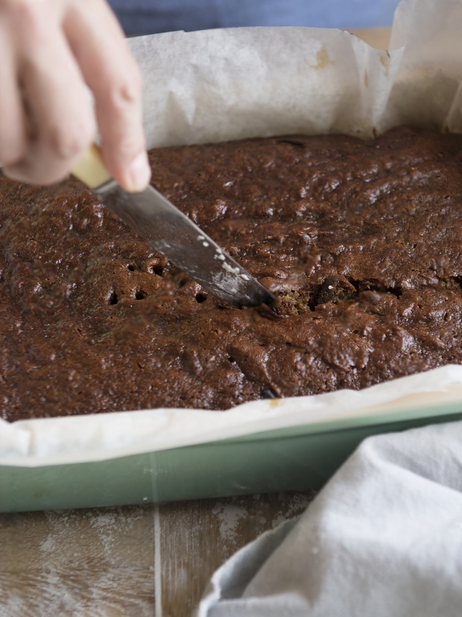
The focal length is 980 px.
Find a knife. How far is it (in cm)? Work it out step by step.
Location: (174, 234)
Opposite edges: (79, 160), (270, 303)
Span in pixels = √((270 - 79)² + (303 - 160)²) = 239 px
Real span ≈ 10.5 cm
Distance = focal length · real span / span in pixels = 980 · 10.5 / 239 = 43.1 cm
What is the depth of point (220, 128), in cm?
58.2
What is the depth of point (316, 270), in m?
0.485
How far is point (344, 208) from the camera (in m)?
0.517
